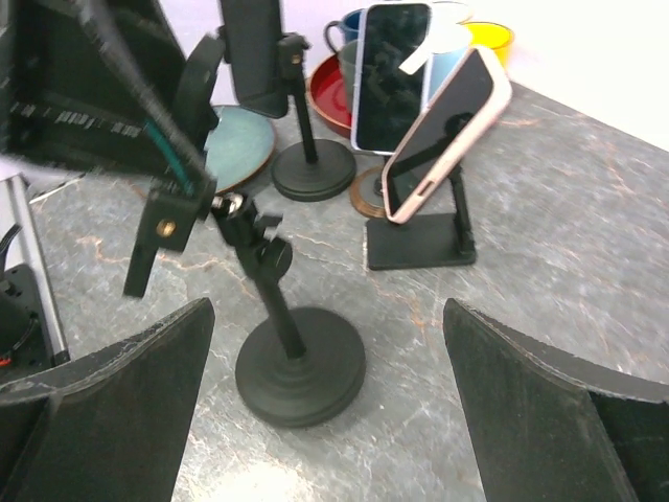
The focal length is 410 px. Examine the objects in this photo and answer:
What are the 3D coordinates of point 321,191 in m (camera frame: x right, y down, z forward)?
(-0.014, -0.074, 0.502)

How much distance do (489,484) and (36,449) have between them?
0.342 ft

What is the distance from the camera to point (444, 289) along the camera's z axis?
41.1 centimetres

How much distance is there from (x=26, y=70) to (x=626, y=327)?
1.496 ft

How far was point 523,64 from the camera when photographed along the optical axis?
2.122 feet

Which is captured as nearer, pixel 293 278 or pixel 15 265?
pixel 293 278

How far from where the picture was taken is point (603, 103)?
572mm

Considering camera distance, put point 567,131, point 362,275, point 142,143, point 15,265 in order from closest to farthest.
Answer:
1. point 142,143
2. point 362,275
3. point 15,265
4. point 567,131

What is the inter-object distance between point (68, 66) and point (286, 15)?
642 millimetres

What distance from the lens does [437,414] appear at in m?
0.336

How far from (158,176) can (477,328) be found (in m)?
0.152

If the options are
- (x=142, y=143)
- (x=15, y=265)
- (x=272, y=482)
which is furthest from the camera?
(x=15, y=265)

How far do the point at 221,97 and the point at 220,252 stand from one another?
363mm

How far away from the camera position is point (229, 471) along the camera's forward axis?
0.324 meters

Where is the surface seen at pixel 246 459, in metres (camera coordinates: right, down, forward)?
(-0.070, 0.168, 0.328)

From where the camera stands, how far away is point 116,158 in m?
0.177

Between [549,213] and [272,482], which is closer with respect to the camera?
[272,482]

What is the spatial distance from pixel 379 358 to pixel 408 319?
0.049m

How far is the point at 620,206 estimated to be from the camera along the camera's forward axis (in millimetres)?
455

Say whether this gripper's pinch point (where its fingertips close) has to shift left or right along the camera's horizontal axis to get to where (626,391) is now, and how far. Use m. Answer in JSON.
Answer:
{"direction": "right", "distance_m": 0.050}

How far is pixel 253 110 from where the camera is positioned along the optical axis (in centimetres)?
43.3

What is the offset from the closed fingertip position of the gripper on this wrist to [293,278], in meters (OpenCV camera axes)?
(-0.040, 0.008, 0.290)

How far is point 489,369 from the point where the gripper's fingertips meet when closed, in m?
0.061

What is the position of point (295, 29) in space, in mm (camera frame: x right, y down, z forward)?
(-67, -395, 723)

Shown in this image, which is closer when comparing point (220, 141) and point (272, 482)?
point (272, 482)

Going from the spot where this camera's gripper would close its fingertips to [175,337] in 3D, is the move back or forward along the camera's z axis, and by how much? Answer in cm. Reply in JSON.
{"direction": "back", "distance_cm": 3.4}

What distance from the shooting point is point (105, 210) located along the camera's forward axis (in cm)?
54.2
